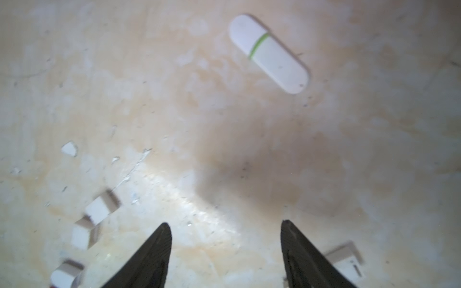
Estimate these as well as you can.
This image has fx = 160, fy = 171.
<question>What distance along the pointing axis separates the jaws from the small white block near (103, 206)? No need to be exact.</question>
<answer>That'd be 27 mm.</answer>
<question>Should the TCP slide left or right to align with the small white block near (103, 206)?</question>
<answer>Should be left.</answer>
